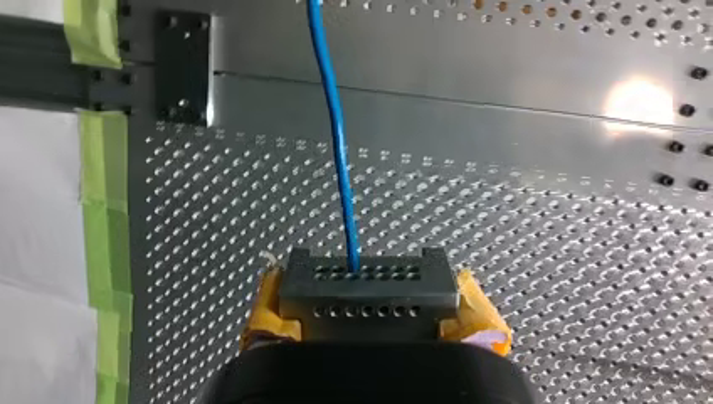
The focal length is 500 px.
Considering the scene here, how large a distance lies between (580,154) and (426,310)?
38.1 cm

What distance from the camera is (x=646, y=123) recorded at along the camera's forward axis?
43.3cm

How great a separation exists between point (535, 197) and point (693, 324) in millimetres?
194

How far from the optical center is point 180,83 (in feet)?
1.551

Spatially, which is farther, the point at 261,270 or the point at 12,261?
the point at 12,261

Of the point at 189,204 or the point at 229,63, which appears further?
the point at 189,204

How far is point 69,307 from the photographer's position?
0.569 m

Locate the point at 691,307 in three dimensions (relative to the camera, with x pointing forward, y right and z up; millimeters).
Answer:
(474, 311, -85)

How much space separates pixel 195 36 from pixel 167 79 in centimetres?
5.0

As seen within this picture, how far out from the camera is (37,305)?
57.6cm

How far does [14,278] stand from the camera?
56.9 cm

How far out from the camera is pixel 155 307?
0.552 metres

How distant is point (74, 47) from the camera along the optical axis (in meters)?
0.477

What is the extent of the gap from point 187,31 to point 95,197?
0.199m

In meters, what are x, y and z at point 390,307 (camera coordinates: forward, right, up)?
(0.118, 0.008, -0.021)

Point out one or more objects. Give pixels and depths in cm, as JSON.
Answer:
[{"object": "grey perforated block", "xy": [367, 292], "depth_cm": 11.8}]

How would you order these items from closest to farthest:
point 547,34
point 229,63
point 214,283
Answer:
1. point 547,34
2. point 229,63
3. point 214,283

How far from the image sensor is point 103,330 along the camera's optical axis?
0.571 m
